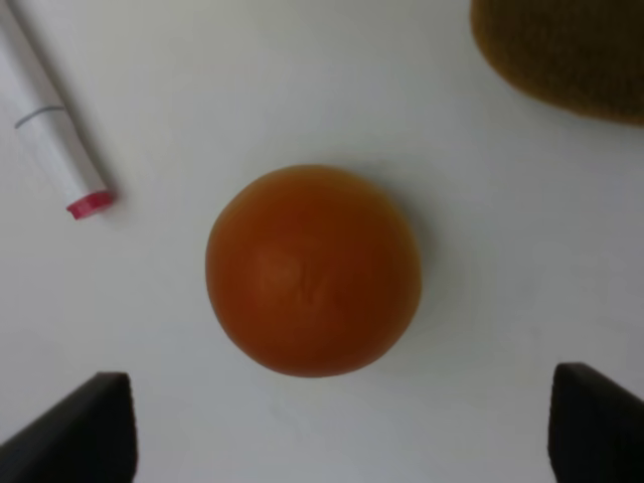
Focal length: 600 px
The orange-red fruit at pixel column 313, row 270 lies at roughly 16.0 centimetres from the camera.
Between the surface at column 471, row 125 and the surface at column 155, row 345, the more distant from the lens is the surface at column 155, row 345.
Seen from the camera, the surface at column 270, row 320 lies at a depth of 16.4 centimetres.
The scene depth at the surface at column 60, row 356 is 23.4 centimetres.
Seen from the camera, the surface at column 348, row 113 lies at a depth of 20.1 centimetres.
A string stretched from the surface at column 155, row 345 to the orange-red fruit at pixel column 313, row 270 would measure 9.6 centimetres.
The distance from the camera to the surface at column 248, row 136 is 20.7 centimetres.
